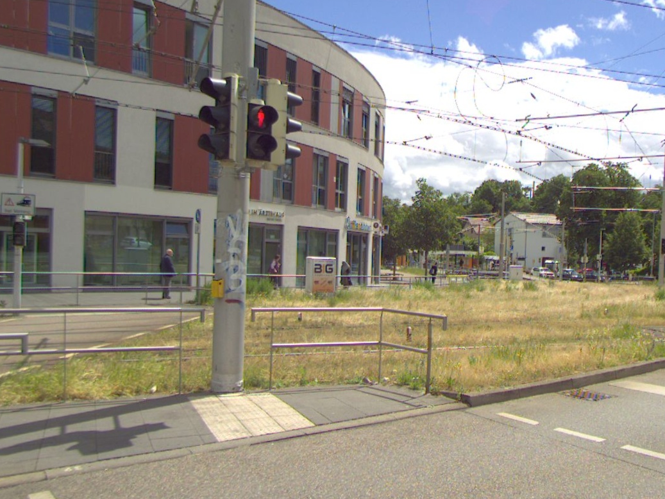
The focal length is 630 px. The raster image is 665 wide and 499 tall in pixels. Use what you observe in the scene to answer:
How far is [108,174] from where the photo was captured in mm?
24008

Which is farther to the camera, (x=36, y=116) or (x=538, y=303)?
(x=36, y=116)

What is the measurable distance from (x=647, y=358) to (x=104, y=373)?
7.26 m

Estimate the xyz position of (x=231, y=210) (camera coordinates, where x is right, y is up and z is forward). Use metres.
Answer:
(-1.11, 0.41, 7.14)

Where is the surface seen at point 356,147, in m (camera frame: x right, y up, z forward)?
(1.45, 5.84, 37.61)

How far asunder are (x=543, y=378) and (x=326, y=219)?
2697 cm

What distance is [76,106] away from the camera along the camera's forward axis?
23120mm

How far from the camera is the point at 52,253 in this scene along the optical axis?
74.6ft

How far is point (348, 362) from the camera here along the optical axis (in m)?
8.57

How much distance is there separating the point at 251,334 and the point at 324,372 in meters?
4.05

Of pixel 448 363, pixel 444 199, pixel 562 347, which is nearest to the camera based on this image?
pixel 448 363

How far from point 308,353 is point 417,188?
42.2 metres

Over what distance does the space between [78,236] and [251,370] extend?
17382mm

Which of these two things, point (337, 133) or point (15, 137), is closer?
point (15, 137)

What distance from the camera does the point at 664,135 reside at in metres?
43.5

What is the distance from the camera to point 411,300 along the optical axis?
18.9 metres

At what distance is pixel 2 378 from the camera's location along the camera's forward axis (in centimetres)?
744

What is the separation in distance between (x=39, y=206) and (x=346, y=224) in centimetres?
1763

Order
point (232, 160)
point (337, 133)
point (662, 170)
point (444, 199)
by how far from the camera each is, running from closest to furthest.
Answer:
point (232, 160) → point (337, 133) → point (662, 170) → point (444, 199)

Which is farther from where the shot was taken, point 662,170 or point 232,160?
point 662,170

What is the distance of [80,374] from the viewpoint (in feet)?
24.4

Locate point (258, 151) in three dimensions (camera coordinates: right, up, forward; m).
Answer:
(-0.72, 0.94, 6.39)

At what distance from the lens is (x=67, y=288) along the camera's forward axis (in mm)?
23029
